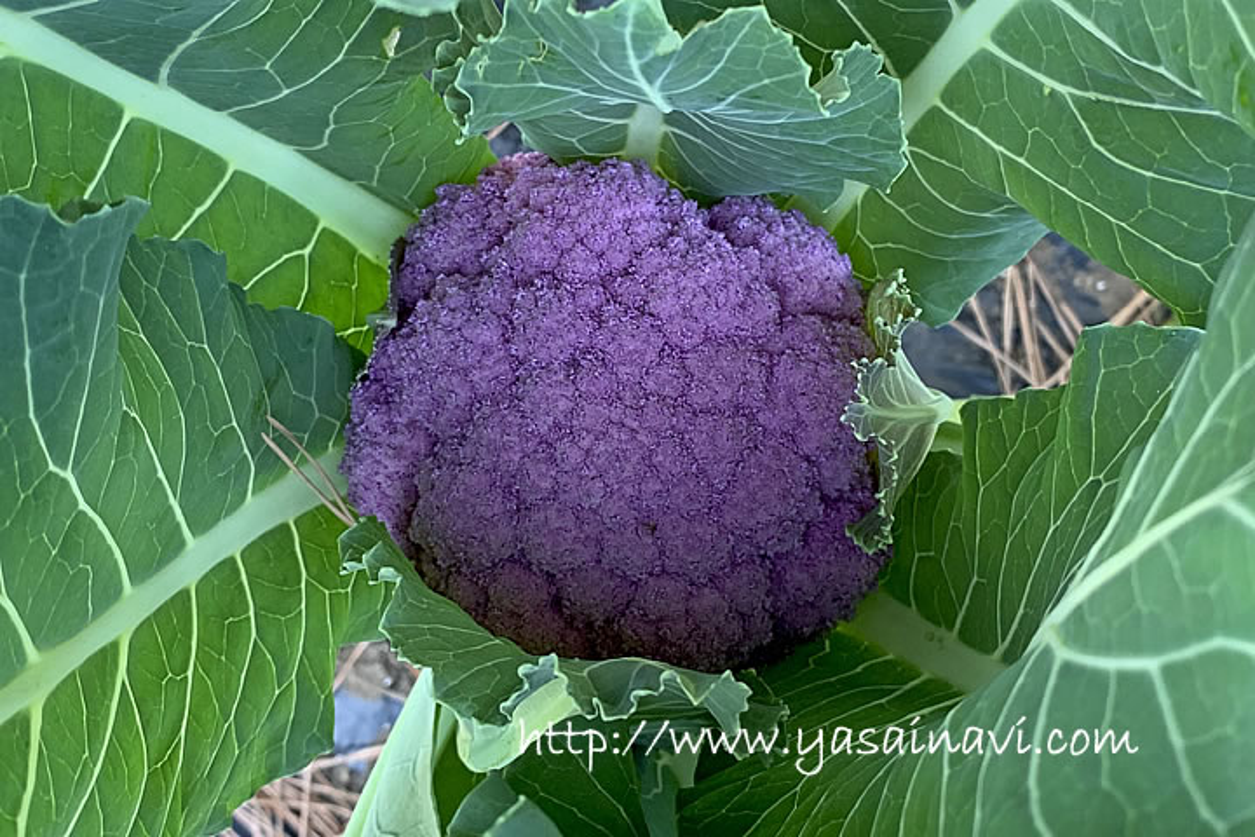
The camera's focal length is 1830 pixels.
<question>9.2 inches: is the cauliflower floret farther than that from the camera? True or false?</question>
<answer>True.</answer>
<question>Now find how far the green leaf at (529, 679) is from the cauliflower floret at (619, 415). Answer in inches. Just the number.</question>
<answer>3.9</answer>
<question>Depth reading at the green leaf at (529, 679)? Answer in inches. Just the number.</question>
<answer>19.2</answer>
<question>What is the Euclidean distance between pixel (345, 387) and pixel (720, 452)? Answer in inches. Just the number.</question>
<answer>5.3</answer>
<question>How far into the scene is pixel (345, 387), counting from the camera? Answer in inches. Just the number.</question>
<answer>24.1</answer>
<question>Check whether the distance from the camera to pixel (469, 689) exceeds 40 inches. True or false?</question>
<answer>False.</answer>
